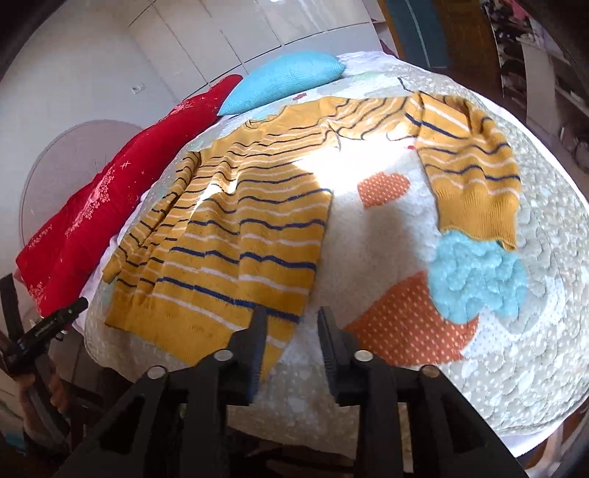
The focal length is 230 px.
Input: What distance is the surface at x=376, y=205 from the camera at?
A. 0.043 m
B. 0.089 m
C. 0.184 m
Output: C.
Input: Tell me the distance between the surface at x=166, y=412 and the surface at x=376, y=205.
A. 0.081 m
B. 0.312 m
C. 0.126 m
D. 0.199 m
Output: D.
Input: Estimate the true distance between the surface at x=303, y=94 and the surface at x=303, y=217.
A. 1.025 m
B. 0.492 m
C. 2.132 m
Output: B.
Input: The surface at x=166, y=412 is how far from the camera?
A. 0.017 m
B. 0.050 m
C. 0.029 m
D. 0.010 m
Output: B.
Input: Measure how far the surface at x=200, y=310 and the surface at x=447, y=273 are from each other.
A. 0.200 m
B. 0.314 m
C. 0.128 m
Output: A.
